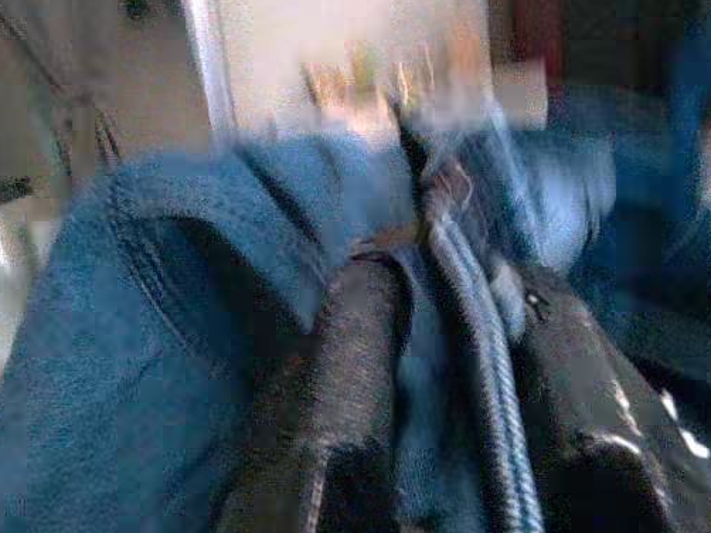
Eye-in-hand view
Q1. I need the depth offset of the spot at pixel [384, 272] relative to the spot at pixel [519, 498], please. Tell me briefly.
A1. It's 0.023 meters deeper.

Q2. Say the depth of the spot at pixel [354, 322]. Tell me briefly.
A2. Maybe 0.072 meters.

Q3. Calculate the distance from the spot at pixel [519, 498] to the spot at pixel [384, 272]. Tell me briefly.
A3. The distance is about 0.036 meters.

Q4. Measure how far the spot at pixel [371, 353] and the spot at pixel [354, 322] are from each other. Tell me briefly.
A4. The distance is about 0.006 meters.

